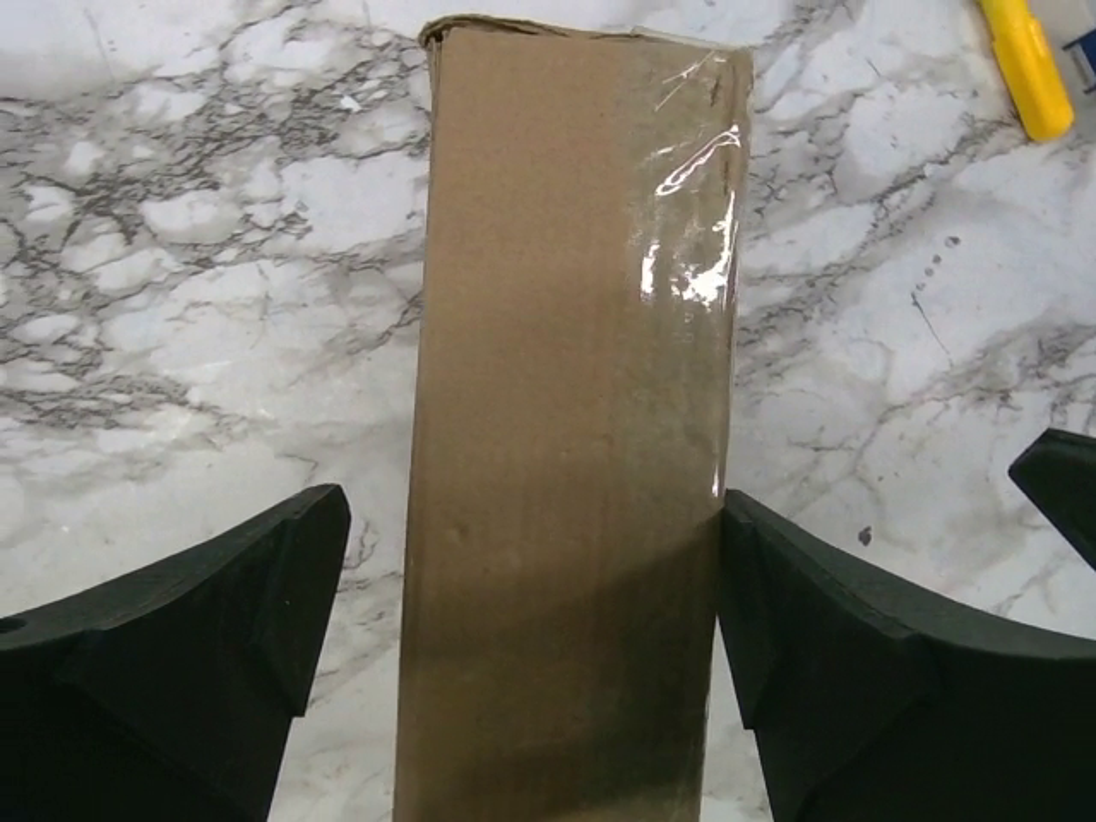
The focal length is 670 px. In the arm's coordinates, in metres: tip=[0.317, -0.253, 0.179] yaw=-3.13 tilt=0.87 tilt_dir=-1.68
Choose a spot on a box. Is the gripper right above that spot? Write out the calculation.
Box: at (588, 163)
Spot straight below the gripper: (523, 504)
Error right in the image ≈ 0.010 m
Error up in the image ≈ 0.067 m
Image right, in the arm's axes = (cos(yaw), sin(yaw)) = (cos(-3.13), sin(-3.13)) = (-1.000, -0.012)
Image up, in the arm's axes = (-sin(yaw), cos(yaw)) = (0.012, -1.000)
Move = error right · image right + error up · image up = 0.010 · (-1.000, -0.012) + 0.067 · (0.012, -1.000) = (-0.009, -0.067) m
New position = tip + move = (0.317, -0.253) + (-0.009, -0.067) = (0.308, -0.320) m
Length of the move = √((-0.009)² + (-0.067)²) = 0.068 m
Lined up (within 0.02 m)? 0.068 ≥ 0.02, so no
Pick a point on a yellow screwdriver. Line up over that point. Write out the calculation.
Yellow screwdriver: at (1021, 47)
Spot straight below the gripper: (523, 504)
Error right in the image ≈ 0.255 m
Error up in the image ≈ 0.196 m
Image right, in the arm's axes = (cos(yaw), sin(yaw)) = (cos(-3.13), sin(-3.13)) = (-1.000, -0.012)
Image up, in the arm's axes = (-sin(yaw), cos(yaw)) = (0.012, -1.000)
Move = error right · image right + error up · image up = 0.255 · (-1.000, -0.012) + 0.196 · (0.012, -1.000) = (-0.253, -0.199) m
New position = tip + move = (0.317, -0.253) + (-0.253, -0.199) = (0.064, -0.452) m
Length of the move = √((-0.253)² + (-0.199)²) = 0.322 m
Lined up before moving (within 0.02 m)? 0.322 ≥ 0.02, so no
